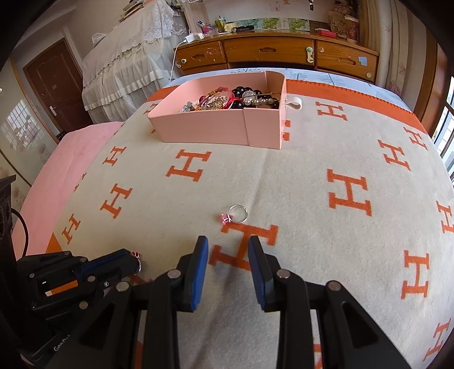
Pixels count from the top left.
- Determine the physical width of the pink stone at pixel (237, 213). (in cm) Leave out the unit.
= 1.6
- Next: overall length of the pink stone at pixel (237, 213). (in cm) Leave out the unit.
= 2.2
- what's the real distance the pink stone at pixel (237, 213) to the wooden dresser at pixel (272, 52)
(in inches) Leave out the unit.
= 36.5
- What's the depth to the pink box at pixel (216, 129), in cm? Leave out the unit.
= 18.3
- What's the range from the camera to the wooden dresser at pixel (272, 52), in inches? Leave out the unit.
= 25.4
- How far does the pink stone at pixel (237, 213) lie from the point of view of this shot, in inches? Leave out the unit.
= 5.8
